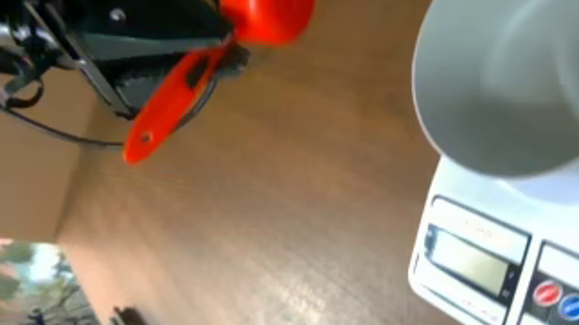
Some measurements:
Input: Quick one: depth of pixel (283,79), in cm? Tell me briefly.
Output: Pixel (283,79) lies at roughly 54.2 cm from the camera.
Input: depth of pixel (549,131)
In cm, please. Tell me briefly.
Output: Pixel (549,131) sits 27.6 cm from the camera.
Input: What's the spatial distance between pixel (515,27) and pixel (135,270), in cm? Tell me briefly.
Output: Measured in 3D, the distance from pixel (515,27) to pixel (135,270) is 55.2 cm.
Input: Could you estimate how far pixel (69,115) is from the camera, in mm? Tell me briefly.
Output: The estimated depth of pixel (69,115) from the camera is 928 mm.
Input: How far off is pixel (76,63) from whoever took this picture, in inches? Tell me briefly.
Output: Relative to the camera, pixel (76,63) sits at a depth of 13.2 in.
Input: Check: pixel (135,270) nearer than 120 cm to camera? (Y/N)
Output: Y.
